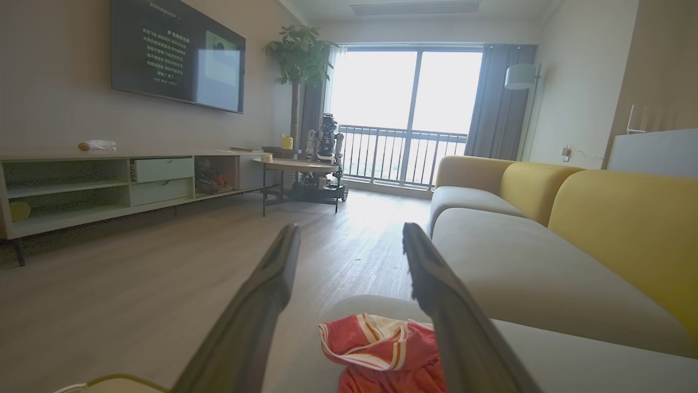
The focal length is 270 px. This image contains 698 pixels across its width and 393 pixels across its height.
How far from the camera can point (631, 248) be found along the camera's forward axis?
0.85 metres

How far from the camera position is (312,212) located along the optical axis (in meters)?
2.63

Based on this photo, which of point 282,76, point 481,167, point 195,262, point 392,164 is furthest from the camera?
point 392,164

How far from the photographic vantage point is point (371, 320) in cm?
37.1

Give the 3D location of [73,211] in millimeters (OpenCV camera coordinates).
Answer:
(-1570, 18, 1449)

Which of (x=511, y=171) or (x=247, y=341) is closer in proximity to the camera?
(x=247, y=341)

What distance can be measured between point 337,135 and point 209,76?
1395mm

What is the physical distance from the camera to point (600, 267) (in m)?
0.87

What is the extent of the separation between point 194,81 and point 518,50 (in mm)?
3750

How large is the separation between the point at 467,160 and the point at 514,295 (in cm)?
247.5

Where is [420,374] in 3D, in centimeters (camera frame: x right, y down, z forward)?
(8.1, 18.7, 29.5)

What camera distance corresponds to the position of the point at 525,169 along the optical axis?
6.870ft

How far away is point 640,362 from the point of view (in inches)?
15.47

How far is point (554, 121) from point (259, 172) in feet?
9.38

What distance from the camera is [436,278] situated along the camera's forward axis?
0.07 metres

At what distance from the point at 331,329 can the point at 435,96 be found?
4.16m

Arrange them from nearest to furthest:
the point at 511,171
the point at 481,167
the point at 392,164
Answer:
the point at 511,171 → the point at 481,167 → the point at 392,164

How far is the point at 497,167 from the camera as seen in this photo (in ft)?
8.93

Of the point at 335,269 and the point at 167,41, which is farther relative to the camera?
the point at 167,41

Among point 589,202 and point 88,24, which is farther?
point 88,24

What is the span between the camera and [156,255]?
1.44m

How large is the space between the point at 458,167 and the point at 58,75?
10.548 ft

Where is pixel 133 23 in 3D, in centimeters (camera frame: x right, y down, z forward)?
(-139.7, -120.1, 164.5)
